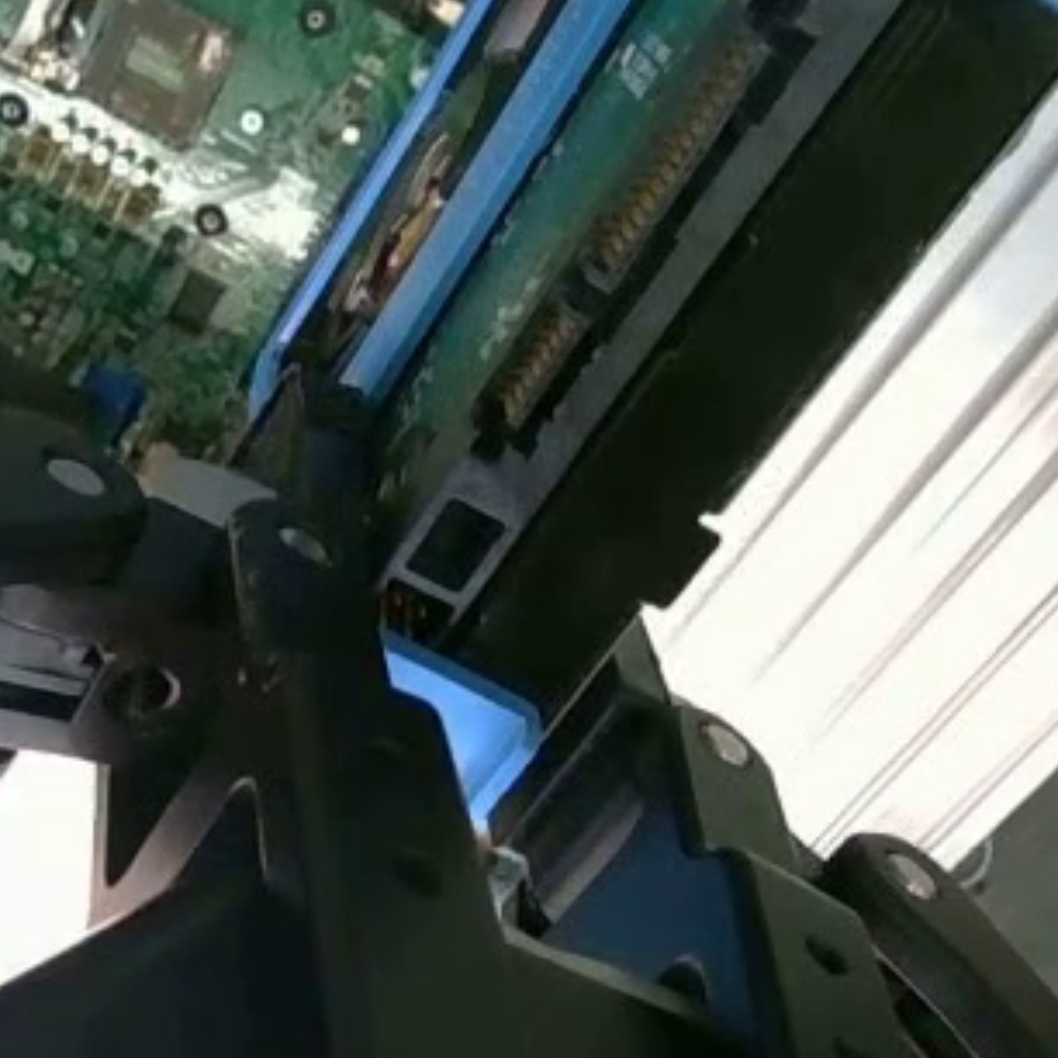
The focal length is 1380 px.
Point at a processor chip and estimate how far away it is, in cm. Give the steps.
Pixel: (164, 60)
Edges: (99, 35), (216, 94)
Span in pixels = √((216 − 99)² + (94 − 35)²) = 131 px
Actual span ≈ 4.1 cm
Depth = focal length × actual span ÷ span in pixels = 1380 × 4.1 ÷ 131 = 43.2 cm
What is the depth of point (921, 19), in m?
0.104
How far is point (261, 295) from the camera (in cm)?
48.2
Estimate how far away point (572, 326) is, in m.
0.121
